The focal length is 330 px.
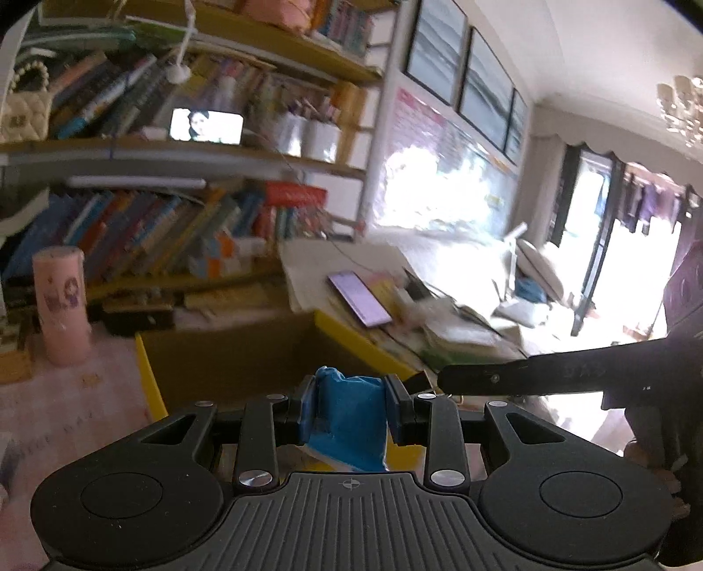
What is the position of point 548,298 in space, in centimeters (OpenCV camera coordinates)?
(179.6, -4.5, 266.3)

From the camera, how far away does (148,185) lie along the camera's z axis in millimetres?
539

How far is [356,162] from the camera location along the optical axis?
0.936m

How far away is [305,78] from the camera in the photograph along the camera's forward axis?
0.730 m

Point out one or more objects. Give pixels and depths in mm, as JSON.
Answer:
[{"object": "doorway", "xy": [602, 246], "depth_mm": 3085}, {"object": "crowded bookshelf", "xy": [176, 229], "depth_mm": 635}]

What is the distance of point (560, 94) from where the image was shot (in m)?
2.396

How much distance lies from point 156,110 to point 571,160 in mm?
4082

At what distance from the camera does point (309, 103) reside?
0.724m

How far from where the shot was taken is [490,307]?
2.147 meters

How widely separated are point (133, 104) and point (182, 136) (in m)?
0.136

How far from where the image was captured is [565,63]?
1.793 meters

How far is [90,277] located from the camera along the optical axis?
1.678ft

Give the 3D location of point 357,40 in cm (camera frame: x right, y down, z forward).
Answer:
(1.1, -78.7, 75.5)

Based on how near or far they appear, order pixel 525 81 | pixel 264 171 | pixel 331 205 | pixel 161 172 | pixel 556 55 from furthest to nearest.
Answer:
pixel 525 81 > pixel 556 55 > pixel 331 205 > pixel 264 171 > pixel 161 172

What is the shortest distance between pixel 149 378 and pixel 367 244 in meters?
0.681

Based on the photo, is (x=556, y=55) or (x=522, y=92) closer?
(x=556, y=55)

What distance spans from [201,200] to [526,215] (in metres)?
3.534

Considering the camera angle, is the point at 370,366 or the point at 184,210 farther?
the point at 184,210
